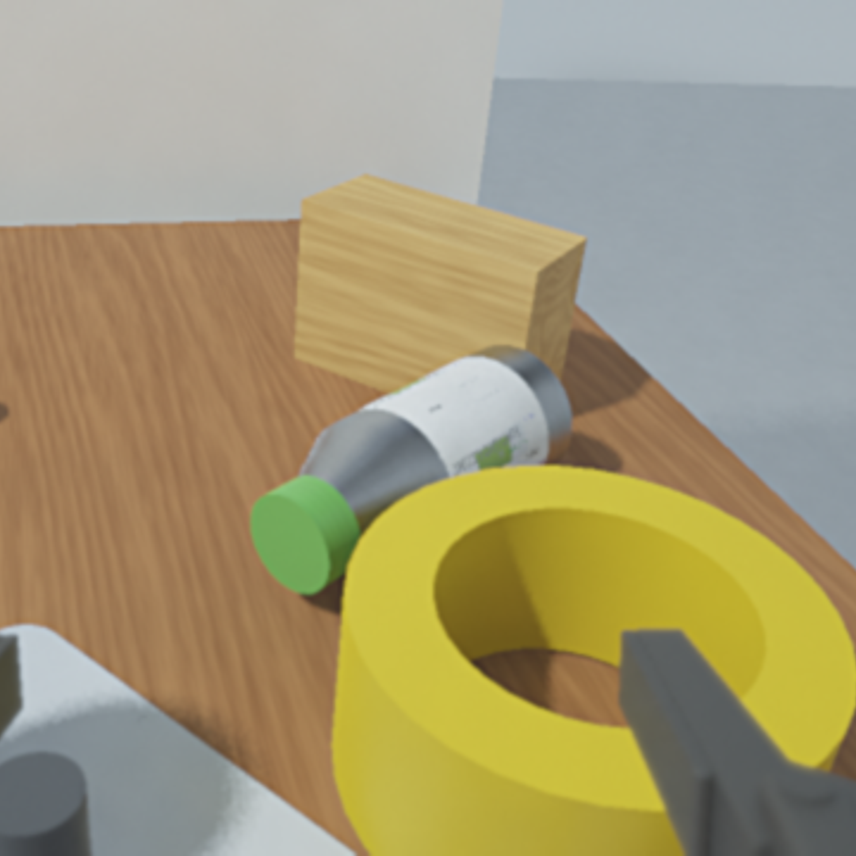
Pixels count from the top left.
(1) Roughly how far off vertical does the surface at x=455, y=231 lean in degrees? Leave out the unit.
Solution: 89
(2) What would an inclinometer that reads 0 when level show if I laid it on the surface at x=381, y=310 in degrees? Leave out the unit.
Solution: 90
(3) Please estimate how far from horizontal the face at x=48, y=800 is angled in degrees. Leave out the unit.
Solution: 0
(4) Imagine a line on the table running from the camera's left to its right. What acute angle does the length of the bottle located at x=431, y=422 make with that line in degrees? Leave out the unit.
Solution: 52
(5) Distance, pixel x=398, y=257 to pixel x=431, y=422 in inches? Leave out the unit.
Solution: 4
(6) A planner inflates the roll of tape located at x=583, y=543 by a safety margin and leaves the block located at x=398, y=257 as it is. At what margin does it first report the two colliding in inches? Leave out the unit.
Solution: 4
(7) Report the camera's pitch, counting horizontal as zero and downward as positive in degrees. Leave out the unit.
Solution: 31
